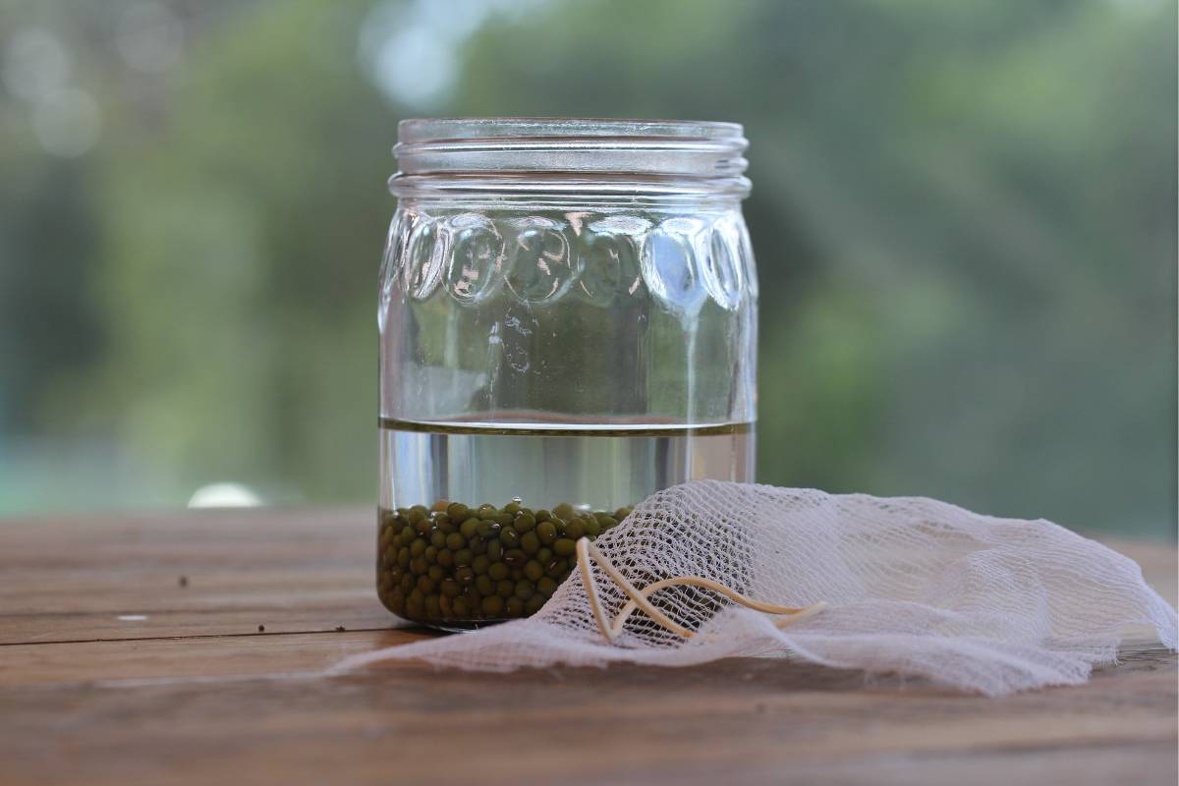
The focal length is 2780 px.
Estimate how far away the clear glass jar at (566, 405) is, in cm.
59.4
